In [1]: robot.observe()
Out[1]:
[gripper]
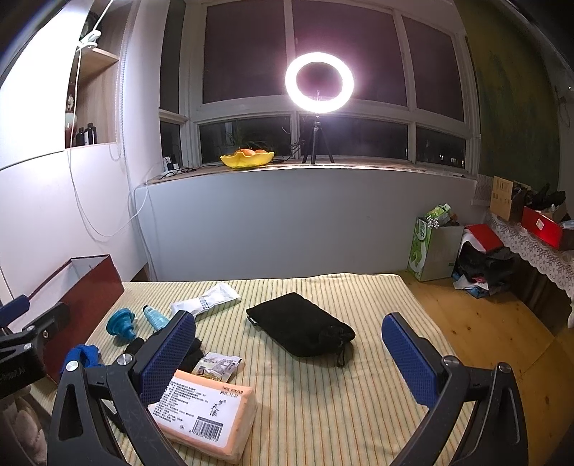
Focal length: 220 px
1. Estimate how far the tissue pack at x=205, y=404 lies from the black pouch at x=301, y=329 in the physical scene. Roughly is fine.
The estimated distance from the tissue pack at x=205, y=404 to the black pouch at x=301, y=329 is 16 cm.
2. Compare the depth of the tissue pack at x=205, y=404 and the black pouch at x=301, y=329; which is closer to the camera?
Checking the tissue pack at x=205, y=404 against the black pouch at x=301, y=329, the one with less depth is the tissue pack.
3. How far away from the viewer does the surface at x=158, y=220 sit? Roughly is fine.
The surface at x=158, y=220 has a depth from the camera of 74 cm.
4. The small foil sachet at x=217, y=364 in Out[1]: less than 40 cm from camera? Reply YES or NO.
YES
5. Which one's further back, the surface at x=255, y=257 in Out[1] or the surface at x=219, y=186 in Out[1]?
Of the two, the surface at x=255, y=257 in Out[1] and the surface at x=219, y=186 in Out[1], the farther is the surface at x=255, y=257 in Out[1].
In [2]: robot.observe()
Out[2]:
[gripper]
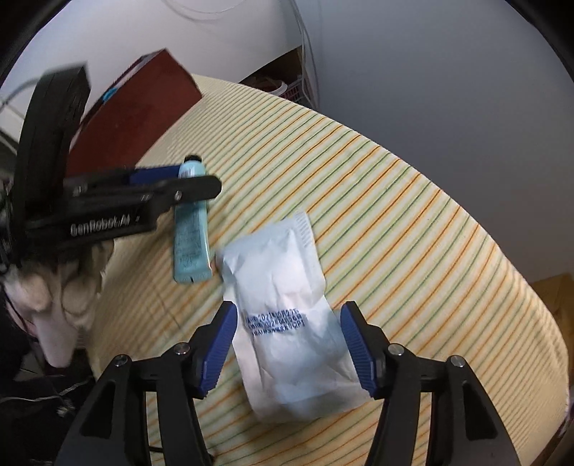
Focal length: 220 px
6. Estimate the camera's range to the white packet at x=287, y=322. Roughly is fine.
The range from the camera to the white packet at x=287, y=322 is 12 cm.
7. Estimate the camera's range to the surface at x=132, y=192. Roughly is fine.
The depth at the surface at x=132, y=192 is 10 cm.
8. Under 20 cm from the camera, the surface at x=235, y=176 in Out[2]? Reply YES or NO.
YES
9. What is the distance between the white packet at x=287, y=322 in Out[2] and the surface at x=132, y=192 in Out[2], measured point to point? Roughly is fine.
Measured in 3D, the distance from the white packet at x=287, y=322 in Out[2] to the surface at x=132, y=192 in Out[2] is 11 cm.
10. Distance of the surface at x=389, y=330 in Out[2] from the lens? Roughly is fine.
The surface at x=389, y=330 in Out[2] has a depth from the camera of 11 cm.
